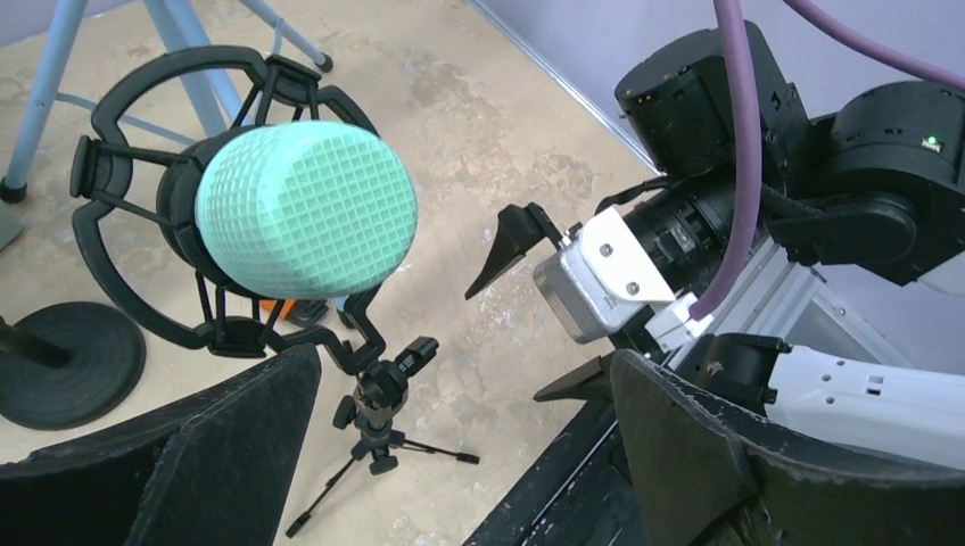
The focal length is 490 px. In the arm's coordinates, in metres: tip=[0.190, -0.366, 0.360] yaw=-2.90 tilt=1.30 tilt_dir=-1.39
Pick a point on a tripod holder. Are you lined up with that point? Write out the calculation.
Tripod holder: pixel (376, 400)
Spot straight below the gripper: (400, 461)
Gap right in the image ~ -0.025 m
Gap up in the image ~ -0.003 m
Image right, in the arm's axes = (cos(yaw), sin(yaw)) = (cos(-2.90), sin(-2.90)) = (-0.971, -0.239)
Image up, in the arm's axes = (-sin(yaw), cos(yaw)) = (0.239, -0.971)
Move = gap right * image right + gap up * image up = -0.025 * (-0.971, -0.239) + (-0.003) * (0.239, -0.971) = (0.024, 0.009) m
New position = tip + move = (0.190, -0.366) + (0.024, 0.009) = (0.214, -0.357) m
Distance to move = sqrt(0.024**2 + 0.009**2) = 0.026 m
Lined up (within 0.02 m)? 0.026 >= 0.02, so no
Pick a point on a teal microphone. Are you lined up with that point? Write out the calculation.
Teal microphone: pixel (305, 212)
Spot straight below the gripper: (400, 461)
Gap right in the image ~ -0.042 m
Gap up in the image ~ 0.011 m
Image right, in the arm's axes = (cos(yaw), sin(yaw)) = (cos(-2.90), sin(-2.90)) = (-0.971, -0.239)
Image up, in the arm's axes = (-sin(yaw), cos(yaw)) = (0.239, -0.971)
Move = gap right * image right + gap up * image up = -0.042 * (-0.971, -0.239) + 0.011 * (0.239, -0.971) = (0.043, -0.001) m
New position = tip + move = (0.190, -0.366) + (0.043, -0.001) = (0.233, -0.367) m
Distance to move = sqrt(0.043**2 + (-0.001)**2) = 0.043 m
Lined up (within 0.02 m)? 0.043 >= 0.02, so no
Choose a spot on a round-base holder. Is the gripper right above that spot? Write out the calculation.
Round-base holder: pixel (68, 364)
Spot straight below the gripper: (400, 461)
Gap right in the image ~ -0.283 m
Gap up in the image ~ 0.065 m
Image right, in the arm's axes = (cos(yaw), sin(yaw)) = (cos(-2.90), sin(-2.90)) = (-0.971, -0.239)
Image up, in the arm's axes = (-sin(yaw), cos(yaw)) = (0.239, -0.971)
Move = gap right * image right + gap up * image up = -0.283 * (-0.971, -0.239) + 0.065 * (0.239, -0.971) = (0.290, 0.005) m
New position = tip + move = (0.190, -0.366) + (0.290, 0.005) = (0.480, -0.361) m
Distance to move = sqrt(0.290**2 + 0.005**2) = 0.290 m
Lined up (within 0.02 m)? 0.290 >= 0.02, so no
